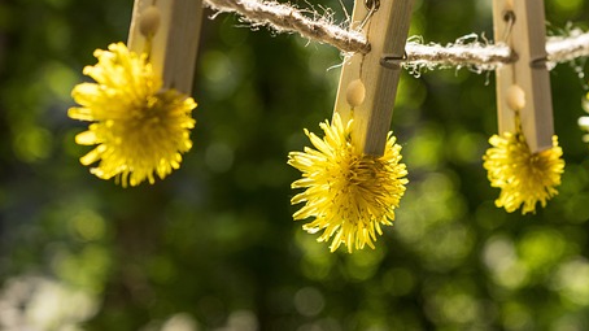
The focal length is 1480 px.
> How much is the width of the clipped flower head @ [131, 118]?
3.6 cm
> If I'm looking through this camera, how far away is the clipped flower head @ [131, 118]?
37.2 cm
